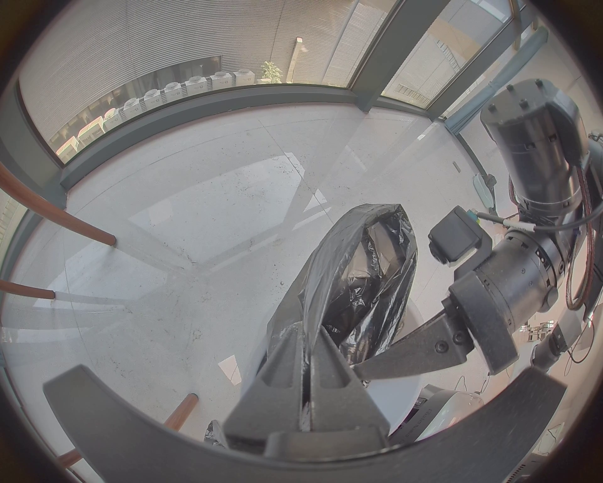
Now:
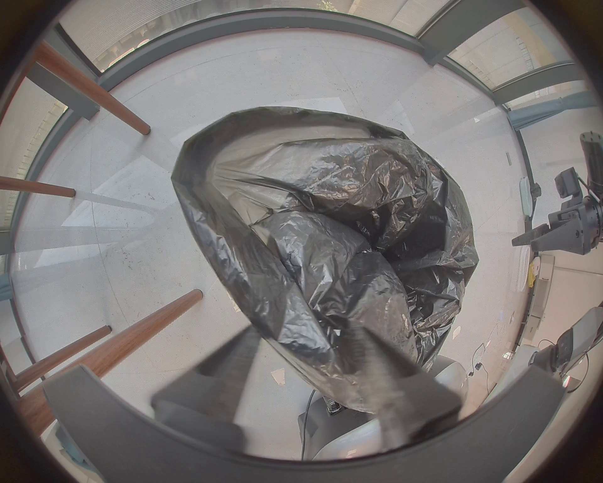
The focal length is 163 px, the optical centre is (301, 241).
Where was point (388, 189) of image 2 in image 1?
moved
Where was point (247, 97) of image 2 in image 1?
[200, 200]
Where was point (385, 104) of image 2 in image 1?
[329, 173]
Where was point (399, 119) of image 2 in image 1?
[345, 183]
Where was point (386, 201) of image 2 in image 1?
moved
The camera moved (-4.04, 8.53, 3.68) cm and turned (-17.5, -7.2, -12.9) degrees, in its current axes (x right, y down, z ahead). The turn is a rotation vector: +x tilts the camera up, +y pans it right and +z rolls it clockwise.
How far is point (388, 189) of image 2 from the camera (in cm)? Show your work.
Same point in image 1: it moved, so can't triangulate
Depth by eye: about 10.6 cm
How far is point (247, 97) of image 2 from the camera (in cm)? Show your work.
Same point in image 1: (200, 200)
Lens distortion: too large to triangulate
Depth by eye: about 30.7 cm
